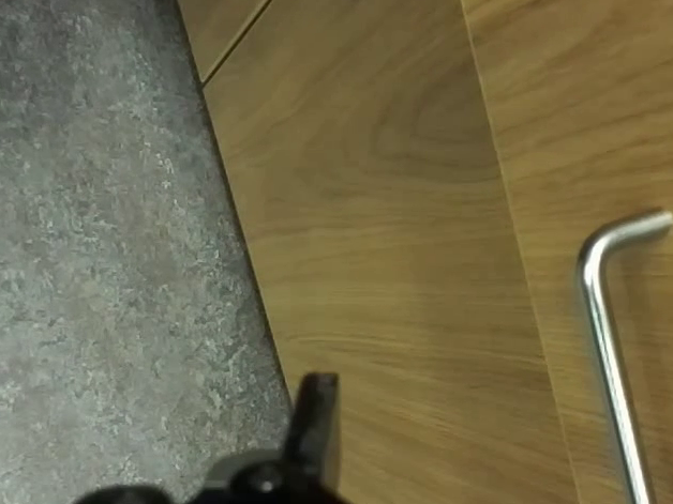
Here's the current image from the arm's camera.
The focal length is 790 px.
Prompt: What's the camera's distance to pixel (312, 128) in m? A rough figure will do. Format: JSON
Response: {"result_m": 0.54}

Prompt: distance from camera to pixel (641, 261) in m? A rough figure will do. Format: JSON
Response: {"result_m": 0.22}

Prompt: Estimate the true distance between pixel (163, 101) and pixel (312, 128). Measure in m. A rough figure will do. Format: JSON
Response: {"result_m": 0.41}

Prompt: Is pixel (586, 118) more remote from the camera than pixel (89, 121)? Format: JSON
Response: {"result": false}

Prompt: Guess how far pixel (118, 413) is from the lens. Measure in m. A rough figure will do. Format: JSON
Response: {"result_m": 0.88}

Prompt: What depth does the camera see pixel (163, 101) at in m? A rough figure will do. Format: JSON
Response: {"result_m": 0.90}

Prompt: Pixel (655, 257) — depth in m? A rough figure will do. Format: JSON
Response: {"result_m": 0.22}

